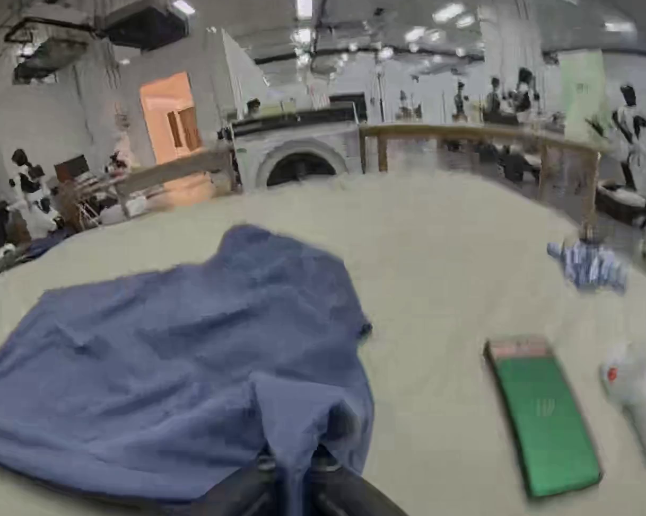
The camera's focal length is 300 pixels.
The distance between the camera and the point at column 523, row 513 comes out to five inches.
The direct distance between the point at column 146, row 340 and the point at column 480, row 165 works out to two hundred seventeen inches.
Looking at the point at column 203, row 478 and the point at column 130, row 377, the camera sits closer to the point at column 203, row 478.
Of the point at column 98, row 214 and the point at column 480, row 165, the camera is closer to the point at column 98, row 214.
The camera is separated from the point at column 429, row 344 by eleven inches.
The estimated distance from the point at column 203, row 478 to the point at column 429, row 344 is ten inches.
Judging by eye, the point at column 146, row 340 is twelve inches from the camera.
